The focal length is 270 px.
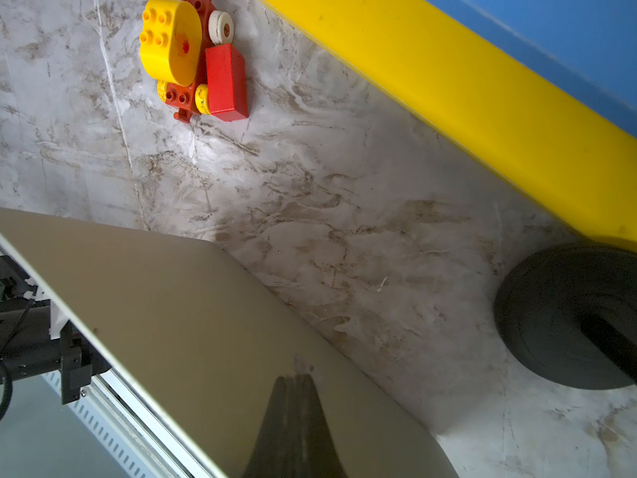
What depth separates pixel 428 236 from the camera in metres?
0.260

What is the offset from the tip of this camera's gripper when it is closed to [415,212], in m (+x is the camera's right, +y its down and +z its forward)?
(0.097, -0.073, 0.165)

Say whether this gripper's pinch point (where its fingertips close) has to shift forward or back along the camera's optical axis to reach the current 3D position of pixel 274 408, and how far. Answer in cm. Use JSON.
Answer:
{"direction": "back", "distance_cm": 2.0}

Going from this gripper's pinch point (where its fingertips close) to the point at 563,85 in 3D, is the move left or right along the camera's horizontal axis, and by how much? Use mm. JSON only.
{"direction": "right", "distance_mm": 106}

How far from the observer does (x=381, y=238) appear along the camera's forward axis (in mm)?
269

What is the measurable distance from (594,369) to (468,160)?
18.0cm

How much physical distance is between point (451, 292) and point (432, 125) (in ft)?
0.471

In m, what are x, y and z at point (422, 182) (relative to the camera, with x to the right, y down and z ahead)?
(0.094, -0.049, 0.256)

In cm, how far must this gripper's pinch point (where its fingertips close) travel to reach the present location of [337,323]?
19.7

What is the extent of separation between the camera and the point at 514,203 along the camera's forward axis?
0.245 meters

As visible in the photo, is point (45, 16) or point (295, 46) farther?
point (45, 16)

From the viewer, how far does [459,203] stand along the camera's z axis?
0.253 metres

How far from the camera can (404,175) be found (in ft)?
0.848

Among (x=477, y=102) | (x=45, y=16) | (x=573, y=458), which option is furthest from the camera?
(x=45, y=16)

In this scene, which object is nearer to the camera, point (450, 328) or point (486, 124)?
point (486, 124)

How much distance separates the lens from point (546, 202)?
0.238 m

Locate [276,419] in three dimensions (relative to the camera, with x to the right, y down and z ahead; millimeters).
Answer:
(-11, 45, 71)

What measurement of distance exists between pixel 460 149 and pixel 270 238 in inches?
7.71

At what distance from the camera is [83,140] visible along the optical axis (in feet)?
1.063

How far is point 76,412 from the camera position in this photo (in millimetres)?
378

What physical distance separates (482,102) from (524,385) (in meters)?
0.236

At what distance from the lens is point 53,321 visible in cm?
21.5

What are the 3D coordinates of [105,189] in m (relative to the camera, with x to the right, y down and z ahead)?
(-0.279, -0.060, 0.326)

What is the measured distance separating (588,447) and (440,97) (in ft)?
1.021

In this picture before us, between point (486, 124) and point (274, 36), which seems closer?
point (486, 124)

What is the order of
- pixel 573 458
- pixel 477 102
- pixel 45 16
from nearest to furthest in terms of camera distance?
pixel 477 102, pixel 573 458, pixel 45 16

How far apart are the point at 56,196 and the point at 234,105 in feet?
1.009
